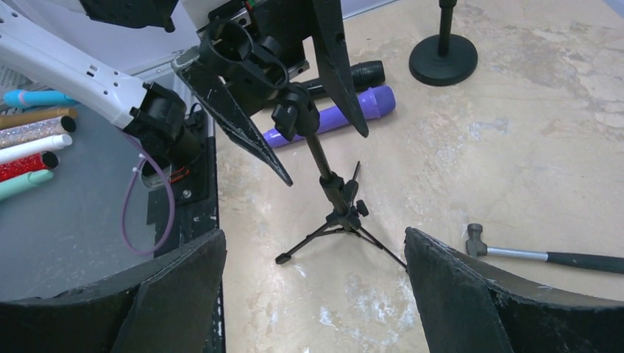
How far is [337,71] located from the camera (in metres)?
0.24

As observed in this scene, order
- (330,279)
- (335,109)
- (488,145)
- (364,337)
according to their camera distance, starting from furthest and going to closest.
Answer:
(335,109), (488,145), (330,279), (364,337)

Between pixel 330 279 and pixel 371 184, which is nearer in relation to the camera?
pixel 330 279

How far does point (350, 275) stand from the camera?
0.42 metres

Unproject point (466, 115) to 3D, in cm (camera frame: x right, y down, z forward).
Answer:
(22.8, -10.1, 48.8)

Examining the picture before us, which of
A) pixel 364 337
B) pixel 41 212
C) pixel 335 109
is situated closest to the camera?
pixel 364 337

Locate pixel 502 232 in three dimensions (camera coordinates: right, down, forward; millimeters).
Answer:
(232, 65, 400)

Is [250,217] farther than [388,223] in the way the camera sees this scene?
Yes

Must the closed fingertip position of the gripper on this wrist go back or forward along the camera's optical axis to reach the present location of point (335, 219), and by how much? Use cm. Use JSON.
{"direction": "forward", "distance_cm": 24.2}

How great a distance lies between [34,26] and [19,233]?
1.427 ft

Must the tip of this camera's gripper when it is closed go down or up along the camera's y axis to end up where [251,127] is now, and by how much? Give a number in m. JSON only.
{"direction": "up", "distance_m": 0.065}

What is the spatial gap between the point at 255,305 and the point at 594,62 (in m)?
0.61

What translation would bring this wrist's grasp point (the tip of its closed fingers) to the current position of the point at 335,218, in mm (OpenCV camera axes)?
(24, 20, 240)

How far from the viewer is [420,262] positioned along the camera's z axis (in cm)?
12.4

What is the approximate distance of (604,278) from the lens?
1.151ft

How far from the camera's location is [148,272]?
0.291ft

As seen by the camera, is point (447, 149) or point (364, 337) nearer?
point (364, 337)

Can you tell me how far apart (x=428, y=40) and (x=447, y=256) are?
0.55 m

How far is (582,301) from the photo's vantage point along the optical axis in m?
0.06

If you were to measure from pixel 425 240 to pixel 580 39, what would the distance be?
585 millimetres

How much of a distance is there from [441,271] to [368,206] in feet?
1.17

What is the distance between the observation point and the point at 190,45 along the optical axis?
0.74 meters

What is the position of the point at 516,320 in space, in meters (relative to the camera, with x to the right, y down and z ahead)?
(0.041, 0.029, 0.065)

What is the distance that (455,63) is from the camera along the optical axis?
0.52 meters

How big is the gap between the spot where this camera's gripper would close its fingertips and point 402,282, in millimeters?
295

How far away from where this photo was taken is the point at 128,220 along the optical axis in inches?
21.72

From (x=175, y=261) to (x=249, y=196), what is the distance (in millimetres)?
428
